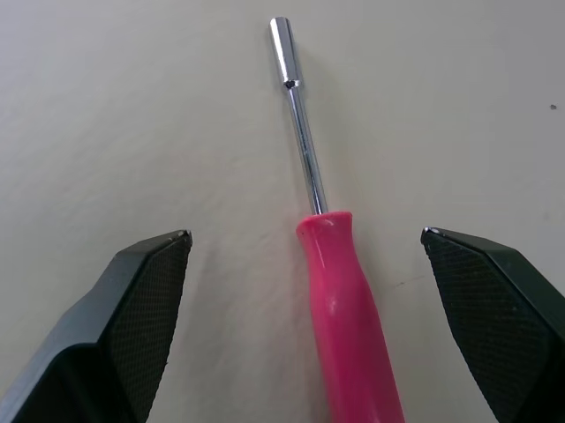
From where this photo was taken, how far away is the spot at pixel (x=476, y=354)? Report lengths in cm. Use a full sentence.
Relative to the camera, the spot at pixel (x=476, y=354) sits at a depth of 7.6 cm.
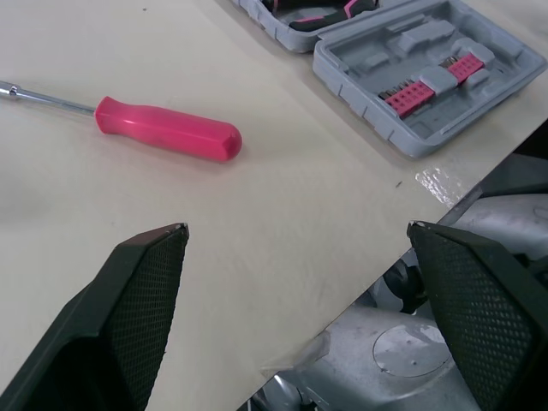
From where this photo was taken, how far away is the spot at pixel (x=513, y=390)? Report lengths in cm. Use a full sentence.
Relative to the camera, the spot at pixel (x=513, y=390) sits at a depth of 6.1 cm.
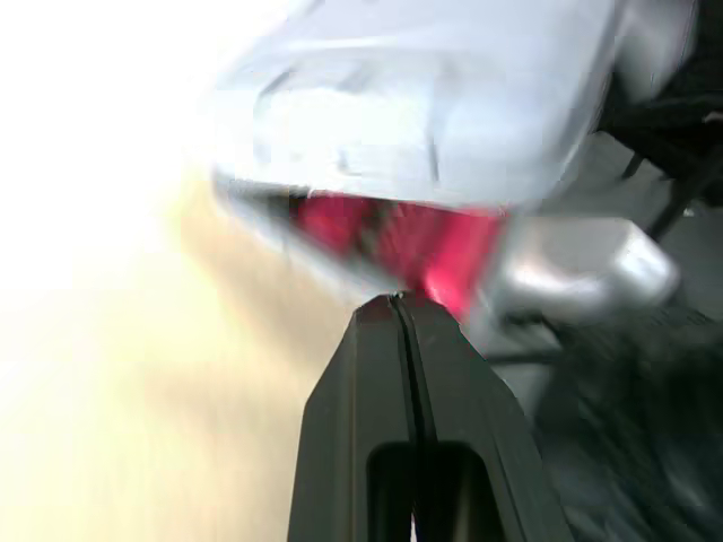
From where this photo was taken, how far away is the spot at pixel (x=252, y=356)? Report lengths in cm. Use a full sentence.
Relative to the camera, the spot at pixel (x=252, y=356) sits at a depth of 15.5 cm.
